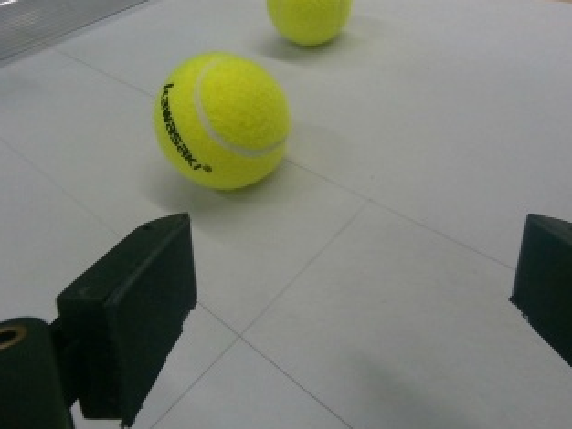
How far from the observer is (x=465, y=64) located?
0.279 meters

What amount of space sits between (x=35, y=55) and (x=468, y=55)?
0.375 meters

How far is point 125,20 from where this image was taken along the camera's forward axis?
0.414 meters

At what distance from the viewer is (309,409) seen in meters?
0.138

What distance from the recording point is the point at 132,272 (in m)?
0.072

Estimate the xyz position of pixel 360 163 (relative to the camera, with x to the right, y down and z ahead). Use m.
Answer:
(0.042, -0.029, 0.222)

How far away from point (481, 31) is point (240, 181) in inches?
9.97

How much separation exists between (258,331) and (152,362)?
0.088 meters

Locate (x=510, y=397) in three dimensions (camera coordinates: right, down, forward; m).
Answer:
(0.077, 0.063, 0.130)

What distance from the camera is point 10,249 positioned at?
0.213 meters

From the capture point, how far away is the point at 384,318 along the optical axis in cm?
15.7

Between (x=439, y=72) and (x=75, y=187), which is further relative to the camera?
(x=439, y=72)

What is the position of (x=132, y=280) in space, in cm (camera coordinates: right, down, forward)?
(-2.6, 1.1, 7.0)

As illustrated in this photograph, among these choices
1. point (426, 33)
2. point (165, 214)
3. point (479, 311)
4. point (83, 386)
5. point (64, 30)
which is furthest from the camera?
point (64, 30)

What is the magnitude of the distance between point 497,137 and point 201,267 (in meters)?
0.179

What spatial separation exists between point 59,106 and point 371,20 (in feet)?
0.869

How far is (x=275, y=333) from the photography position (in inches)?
6.28

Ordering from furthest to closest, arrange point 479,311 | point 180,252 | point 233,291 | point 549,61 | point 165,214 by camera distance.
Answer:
point 549,61 → point 165,214 → point 233,291 → point 479,311 → point 180,252

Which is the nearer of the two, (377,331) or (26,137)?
(377,331)

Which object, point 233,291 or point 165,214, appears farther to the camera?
point 165,214

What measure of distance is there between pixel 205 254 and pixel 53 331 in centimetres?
12.5

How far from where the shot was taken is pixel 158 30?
0.387 metres

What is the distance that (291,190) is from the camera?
0.214 metres
